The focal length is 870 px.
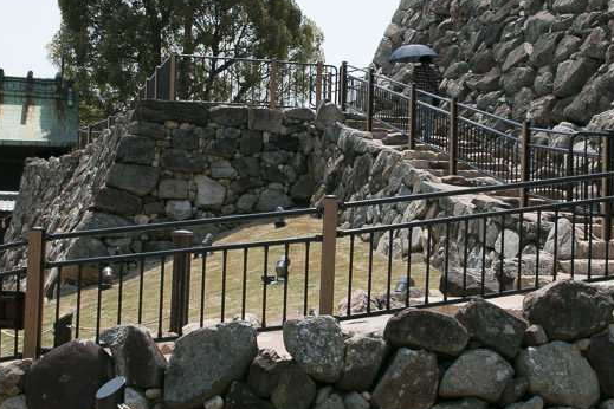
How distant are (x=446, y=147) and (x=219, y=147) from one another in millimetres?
5394

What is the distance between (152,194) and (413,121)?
225 inches

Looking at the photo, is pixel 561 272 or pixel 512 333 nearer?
pixel 512 333

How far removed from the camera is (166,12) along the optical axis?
104 feet

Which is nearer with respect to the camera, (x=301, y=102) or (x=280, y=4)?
(x=301, y=102)

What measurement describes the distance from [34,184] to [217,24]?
8.42m

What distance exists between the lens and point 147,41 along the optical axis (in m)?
31.4

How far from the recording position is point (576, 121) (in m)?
14.3

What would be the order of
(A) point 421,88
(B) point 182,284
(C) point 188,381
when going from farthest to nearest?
(A) point 421,88
(B) point 182,284
(C) point 188,381

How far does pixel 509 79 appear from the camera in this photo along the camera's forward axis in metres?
16.8

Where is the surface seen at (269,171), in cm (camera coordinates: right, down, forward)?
(-76, -67, 1805)

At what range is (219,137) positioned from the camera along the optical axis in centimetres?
1778

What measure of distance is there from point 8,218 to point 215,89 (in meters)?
8.52

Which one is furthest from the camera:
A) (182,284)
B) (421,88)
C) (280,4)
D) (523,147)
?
(280,4)

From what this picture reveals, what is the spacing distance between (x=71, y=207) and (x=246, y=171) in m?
4.57

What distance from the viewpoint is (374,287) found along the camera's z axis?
10197 mm

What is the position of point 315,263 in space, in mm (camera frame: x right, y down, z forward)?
(131, 847, 12742)

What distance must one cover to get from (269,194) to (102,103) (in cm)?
1648

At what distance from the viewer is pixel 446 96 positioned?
1897cm

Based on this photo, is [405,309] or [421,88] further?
[421,88]

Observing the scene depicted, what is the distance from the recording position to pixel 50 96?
36155mm

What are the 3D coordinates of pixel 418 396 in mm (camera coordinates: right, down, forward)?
(876, 1508, 6825)

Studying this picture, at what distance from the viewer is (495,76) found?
694 inches
